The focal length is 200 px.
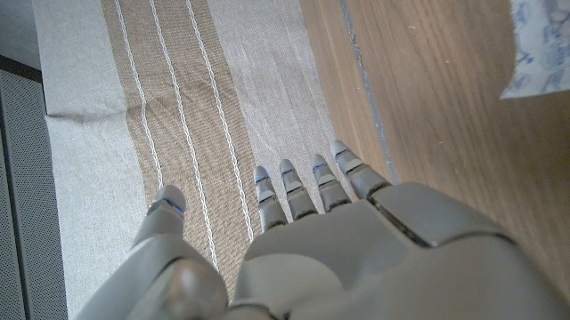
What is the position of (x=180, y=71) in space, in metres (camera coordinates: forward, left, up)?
(0.573, 0.289, 0.249)

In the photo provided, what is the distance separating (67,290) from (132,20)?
74.0cm

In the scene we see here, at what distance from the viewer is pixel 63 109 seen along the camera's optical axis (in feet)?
1.995

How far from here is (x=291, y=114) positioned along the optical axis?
0.527 metres

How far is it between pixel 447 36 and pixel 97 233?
0.796 m

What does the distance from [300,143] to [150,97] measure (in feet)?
1.489

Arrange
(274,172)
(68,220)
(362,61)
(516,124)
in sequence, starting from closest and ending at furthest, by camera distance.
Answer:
(516,124) → (362,61) → (274,172) → (68,220)

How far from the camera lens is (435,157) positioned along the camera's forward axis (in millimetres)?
159

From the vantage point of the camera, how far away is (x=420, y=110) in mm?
163

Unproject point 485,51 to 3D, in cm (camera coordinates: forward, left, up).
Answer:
(10.3, -10.6, 5.4)

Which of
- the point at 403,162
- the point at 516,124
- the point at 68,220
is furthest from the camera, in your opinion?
the point at 68,220

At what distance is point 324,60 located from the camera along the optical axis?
1.408 feet

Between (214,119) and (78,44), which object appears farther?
(78,44)

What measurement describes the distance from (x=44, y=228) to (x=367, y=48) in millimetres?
968

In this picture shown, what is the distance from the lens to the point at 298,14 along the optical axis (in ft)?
1.792

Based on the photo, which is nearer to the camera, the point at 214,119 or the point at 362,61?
the point at 362,61

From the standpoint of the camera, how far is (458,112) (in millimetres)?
128

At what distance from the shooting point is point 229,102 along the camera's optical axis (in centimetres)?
54.5

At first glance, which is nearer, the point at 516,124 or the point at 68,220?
the point at 516,124

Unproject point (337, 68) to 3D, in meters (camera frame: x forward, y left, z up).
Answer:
(0.358, -0.102, 0.160)

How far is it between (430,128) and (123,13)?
0.852m

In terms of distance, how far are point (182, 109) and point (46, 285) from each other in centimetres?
63.8

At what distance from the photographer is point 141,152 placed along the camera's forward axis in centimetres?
56.0
